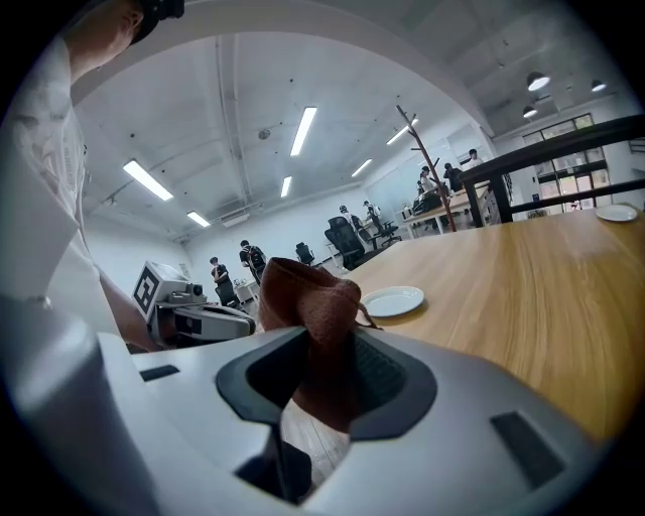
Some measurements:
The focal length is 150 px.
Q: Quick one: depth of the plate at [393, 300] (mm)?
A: The plate at [393, 300] sits about 359 mm away.
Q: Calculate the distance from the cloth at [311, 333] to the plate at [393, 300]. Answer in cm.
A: ~32.7 cm
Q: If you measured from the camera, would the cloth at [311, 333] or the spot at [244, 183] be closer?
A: The cloth at [311, 333], I think.
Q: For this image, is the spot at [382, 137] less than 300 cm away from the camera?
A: no
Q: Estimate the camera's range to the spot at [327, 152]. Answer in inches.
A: Maybe 173.8 in.
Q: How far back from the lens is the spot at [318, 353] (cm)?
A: Around 8.7 cm.
